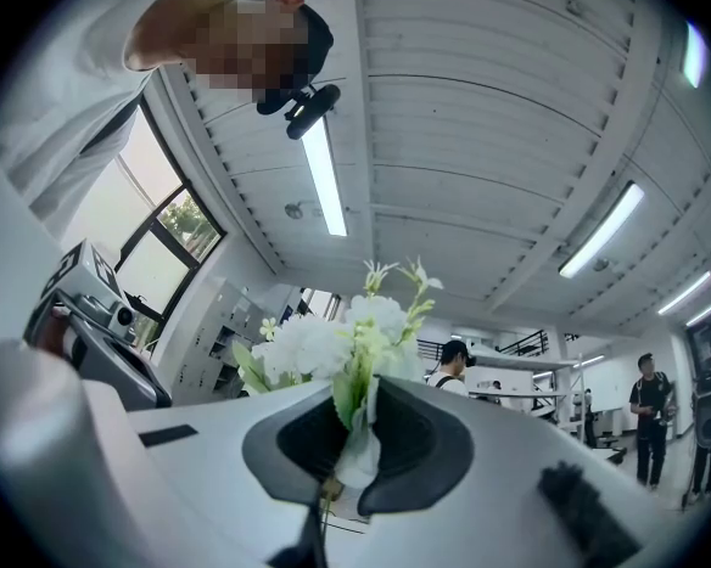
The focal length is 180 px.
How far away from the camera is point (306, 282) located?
3.38 m

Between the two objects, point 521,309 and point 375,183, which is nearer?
point 375,183

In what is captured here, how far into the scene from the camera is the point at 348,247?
2615mm

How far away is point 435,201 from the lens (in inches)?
64.51

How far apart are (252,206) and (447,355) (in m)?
2.96

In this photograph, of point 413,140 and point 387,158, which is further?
point 387,158

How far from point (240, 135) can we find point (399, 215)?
1981mm

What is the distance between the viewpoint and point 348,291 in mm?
3141

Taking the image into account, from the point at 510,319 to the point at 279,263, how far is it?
4.35 meters

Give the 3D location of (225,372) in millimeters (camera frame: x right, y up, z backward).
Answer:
(-1800, -1217, -2114)

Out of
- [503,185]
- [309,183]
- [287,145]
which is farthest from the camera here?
[309,183]

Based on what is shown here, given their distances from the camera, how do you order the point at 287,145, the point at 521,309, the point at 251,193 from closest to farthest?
the point at 287,145 < the point at 251,193 < the point at 521,309

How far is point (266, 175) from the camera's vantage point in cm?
189.2

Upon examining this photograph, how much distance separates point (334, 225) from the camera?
5.924 feet

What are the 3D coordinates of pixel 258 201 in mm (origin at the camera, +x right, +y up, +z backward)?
(-1346, 1142, -2276)

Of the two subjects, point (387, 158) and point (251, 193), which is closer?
point (387, 158)

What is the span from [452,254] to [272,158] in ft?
7.87

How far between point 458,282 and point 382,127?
7.438ft

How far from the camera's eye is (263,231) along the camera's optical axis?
2.83 meters

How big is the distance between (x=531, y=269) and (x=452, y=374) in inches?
66.45

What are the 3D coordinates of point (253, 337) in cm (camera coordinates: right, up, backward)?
(-156.3, -81.7, -258.1)

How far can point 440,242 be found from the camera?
2049 mm

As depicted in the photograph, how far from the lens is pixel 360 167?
1379mm
